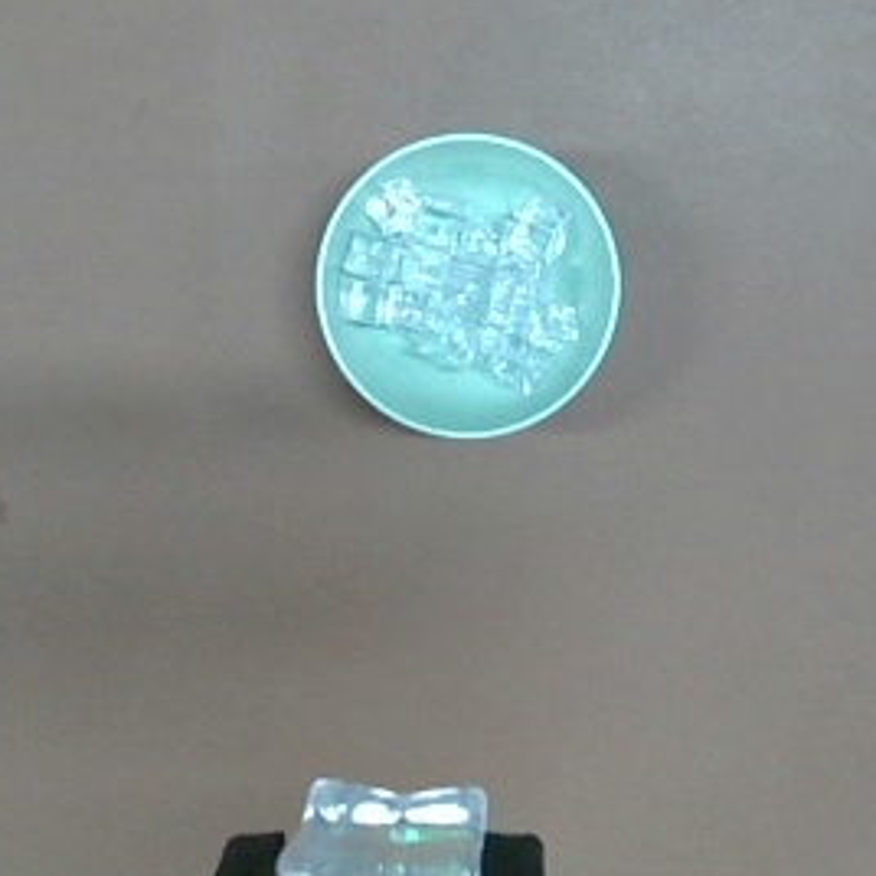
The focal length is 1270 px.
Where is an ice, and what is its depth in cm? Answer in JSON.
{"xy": [380, 864], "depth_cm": 15.7}
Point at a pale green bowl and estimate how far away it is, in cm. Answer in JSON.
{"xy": [491, 174], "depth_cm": 58.4}
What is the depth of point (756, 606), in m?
0.640
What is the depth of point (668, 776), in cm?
66.0
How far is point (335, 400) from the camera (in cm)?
62.4
